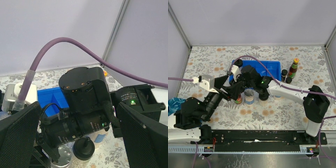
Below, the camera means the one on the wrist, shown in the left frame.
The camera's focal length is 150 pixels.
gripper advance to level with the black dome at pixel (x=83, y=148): 5 cm.
